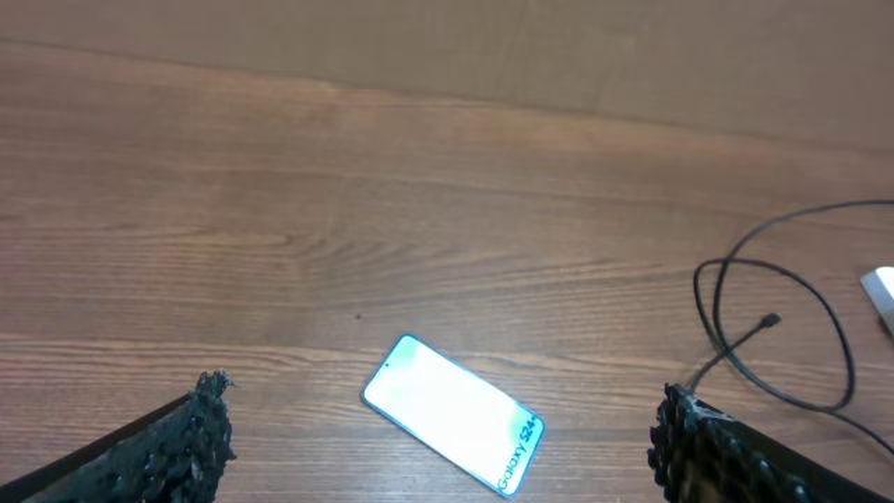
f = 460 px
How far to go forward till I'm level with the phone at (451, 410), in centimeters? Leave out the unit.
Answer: 23
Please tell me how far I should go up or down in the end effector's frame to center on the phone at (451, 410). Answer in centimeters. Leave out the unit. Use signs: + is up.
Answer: -23
